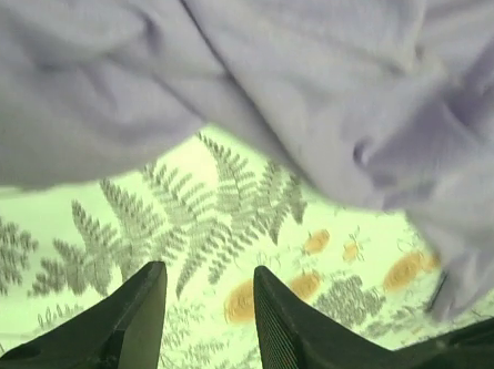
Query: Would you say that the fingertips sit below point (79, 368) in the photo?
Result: No
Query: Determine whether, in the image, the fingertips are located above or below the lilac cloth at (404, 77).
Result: Below
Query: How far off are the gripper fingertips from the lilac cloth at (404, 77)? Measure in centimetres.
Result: Approximately 16.4 centimetres
